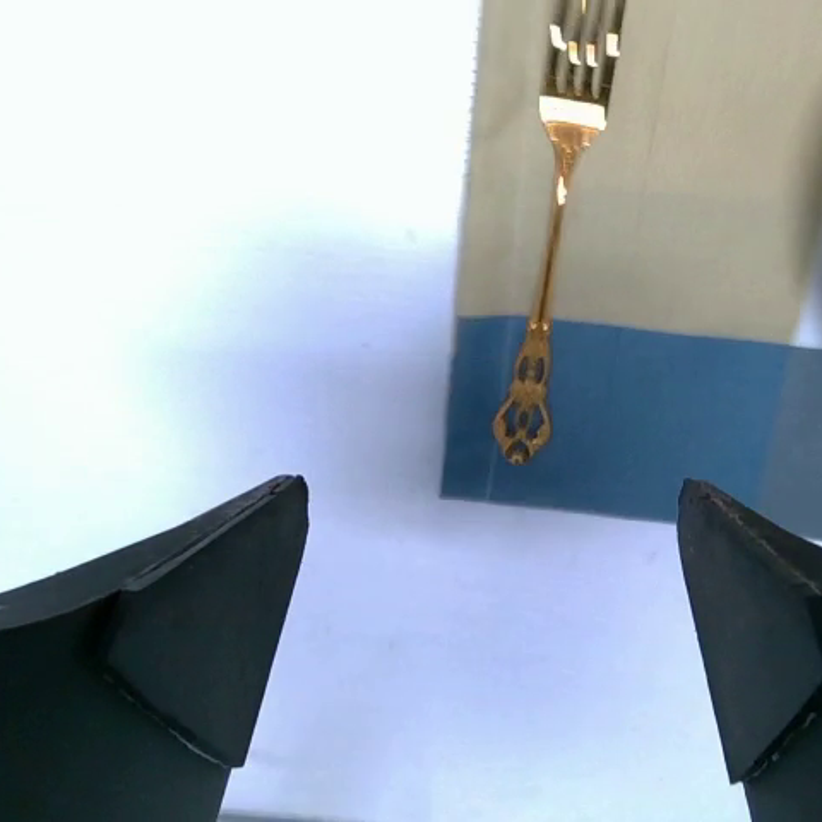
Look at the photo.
Operator: Lateral offset, tool tip to the fork at [584, 29]? Measure in cm.
Robot: right 3.2 cm
Operator: Tool tip moves 10 cm along its heading. Still short of the fork at [584, 29] afterwards?
Robot: yes
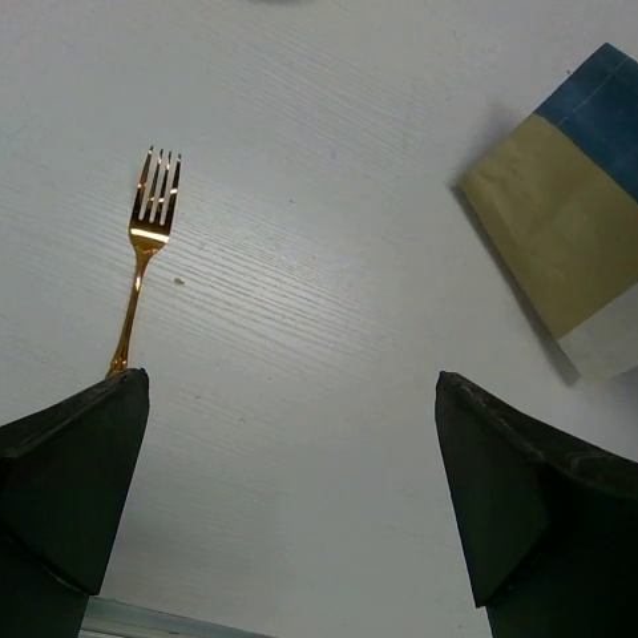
Operator: Lateral offset, tool tip to the gold fork at [148, 229]? Measure in cm.
Robot: left 10.3 cm
Operator: Tool tip moves 40 cm along its heading. Still short of the gold fork at [148, 229] afterwards?
Robot: no
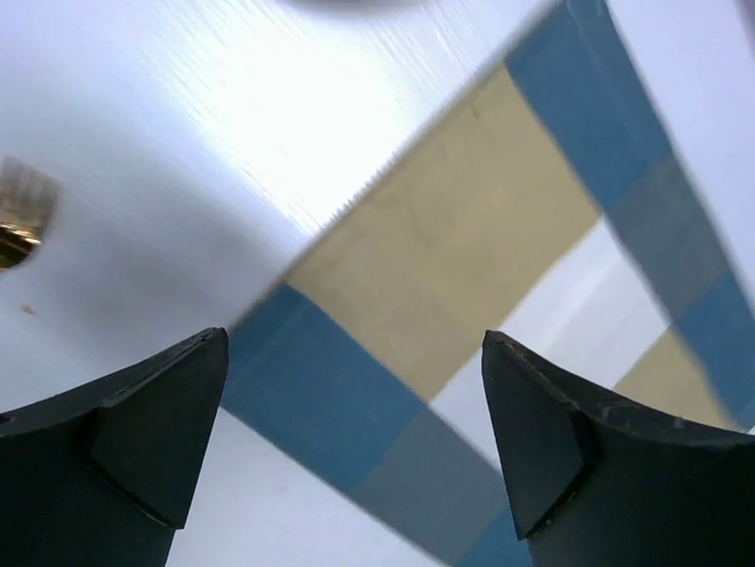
Operator: Lateral offset, tool tip to the gold fork at [30, 191]? Measure in cm.
Robot: left 17.3 cm
Operator: Tool tip moves 8 cm along its heading. Still short of the gold fork at [30, 191] afterwards?
Robot: yes
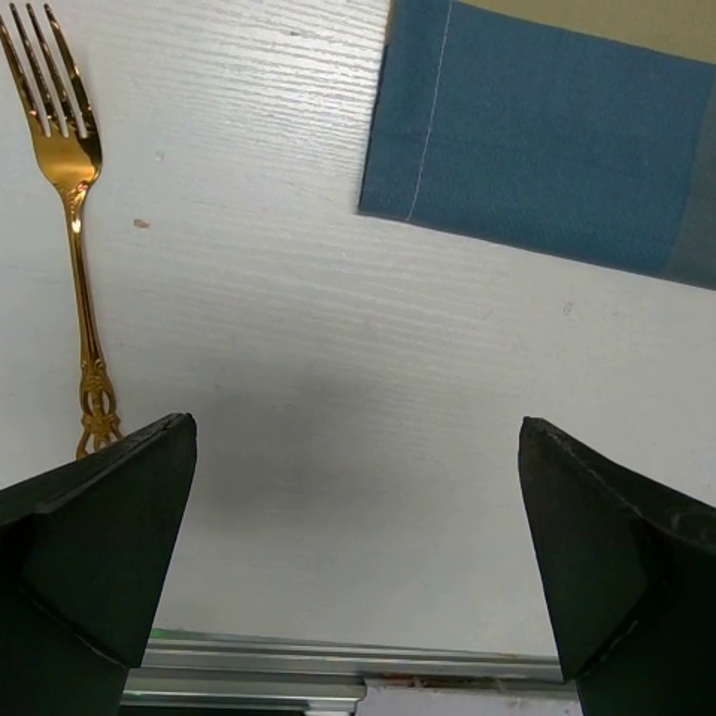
Operator: Lateral offset, tool tip to the gold fork at [66, 142]? Measure in cm.
Robot: left 12.2 cm
Operator: Tool tip moves 9 cm along its heading. Still short of the gold fork at [66, 142] afterwards?
Robot: yes
